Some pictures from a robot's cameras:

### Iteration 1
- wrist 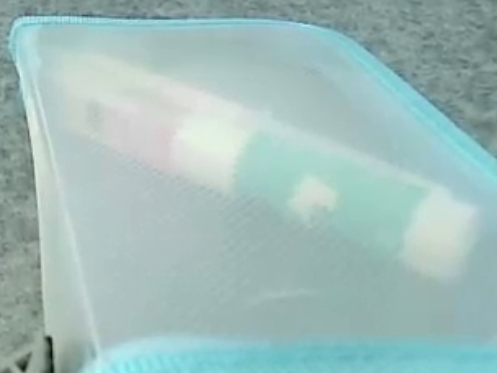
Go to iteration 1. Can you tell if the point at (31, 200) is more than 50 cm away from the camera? Nope.

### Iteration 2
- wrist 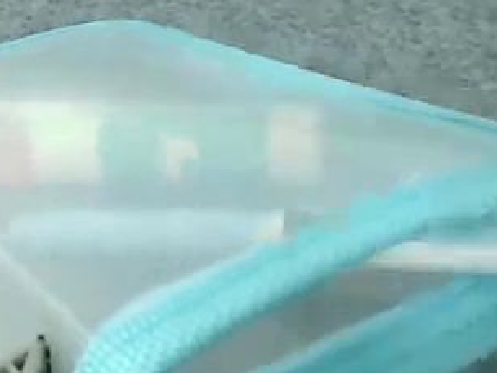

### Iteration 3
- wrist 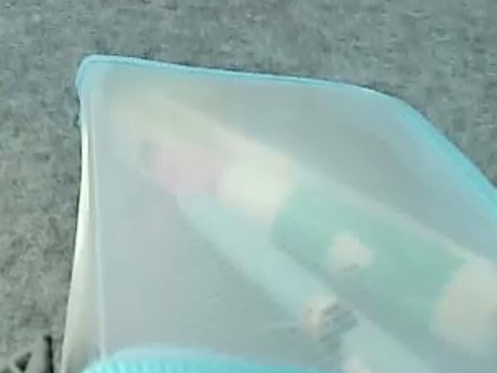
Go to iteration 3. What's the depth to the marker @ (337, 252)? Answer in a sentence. The marker @ (337, 252) has a depth from the camera of 22.6 cm.
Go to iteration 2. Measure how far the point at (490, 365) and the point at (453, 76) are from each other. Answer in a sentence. The point at (453, 76) lies at a distance from the point at (490, 365) of about 13.7 cm.
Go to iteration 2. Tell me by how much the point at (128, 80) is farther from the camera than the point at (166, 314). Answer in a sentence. How much farther the point at (128, 80) is than the point at (166, 314) from the camera: 16.4 cm.
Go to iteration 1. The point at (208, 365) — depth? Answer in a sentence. The estimated depth of the point at (208, 365) from the camera is 10.7 cm.
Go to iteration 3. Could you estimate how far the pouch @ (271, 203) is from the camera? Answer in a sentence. The image puts the pouch @ (271, 203) at a depth of 23.5 cm.
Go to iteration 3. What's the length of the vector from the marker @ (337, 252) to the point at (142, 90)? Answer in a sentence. The straight-line distance between the marker @ (337, 252) and the point at (142, 90) is 10.0 cm.
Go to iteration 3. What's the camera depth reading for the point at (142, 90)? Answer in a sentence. Looking through the camera, the point at (142, 90) is about 27.7 cm away.
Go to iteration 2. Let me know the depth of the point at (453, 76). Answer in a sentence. The range from the camera to the point at (453, 76) is 32.7 cm.
